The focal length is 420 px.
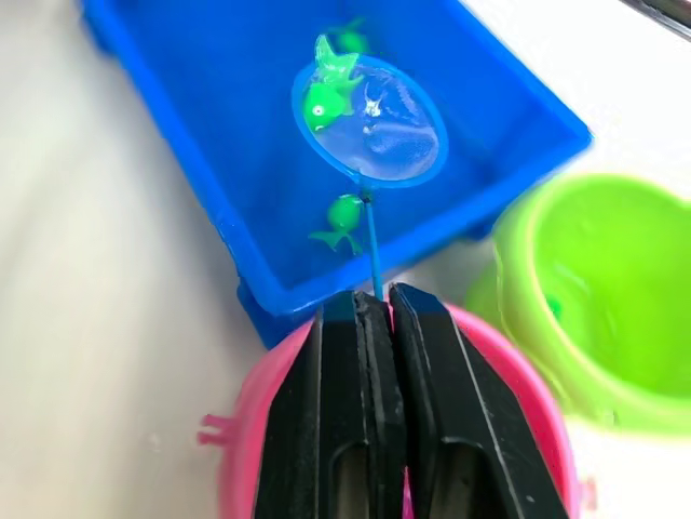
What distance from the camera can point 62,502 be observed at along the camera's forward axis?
183mm

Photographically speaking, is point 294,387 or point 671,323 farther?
point 671,323

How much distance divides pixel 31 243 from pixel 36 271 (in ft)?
0.06

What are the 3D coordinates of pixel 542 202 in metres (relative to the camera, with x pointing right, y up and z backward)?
(0.091, 0.025, -0.196)

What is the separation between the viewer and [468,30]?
0.835 feet

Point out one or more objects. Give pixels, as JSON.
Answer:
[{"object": "small blue round net", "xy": [369, 117]}, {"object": "green toy fish", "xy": [322, 100]}]

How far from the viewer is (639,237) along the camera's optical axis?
22.0 centimetres

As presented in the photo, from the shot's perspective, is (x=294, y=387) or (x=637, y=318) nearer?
(x=294, y=387)

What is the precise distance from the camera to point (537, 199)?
0.20 m

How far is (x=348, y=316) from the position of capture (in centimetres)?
7.5

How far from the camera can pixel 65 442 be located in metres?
0.19

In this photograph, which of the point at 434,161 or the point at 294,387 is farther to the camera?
the point at 434,161

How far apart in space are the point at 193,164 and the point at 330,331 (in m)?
0.15

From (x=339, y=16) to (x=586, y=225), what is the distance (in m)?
0.22

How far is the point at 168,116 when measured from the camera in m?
0.21

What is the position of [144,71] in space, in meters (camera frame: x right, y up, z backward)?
(-0.106, 0.096, -0.219)

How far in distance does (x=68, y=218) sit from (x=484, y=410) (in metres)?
0.26

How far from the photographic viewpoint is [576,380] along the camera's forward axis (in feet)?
0.54
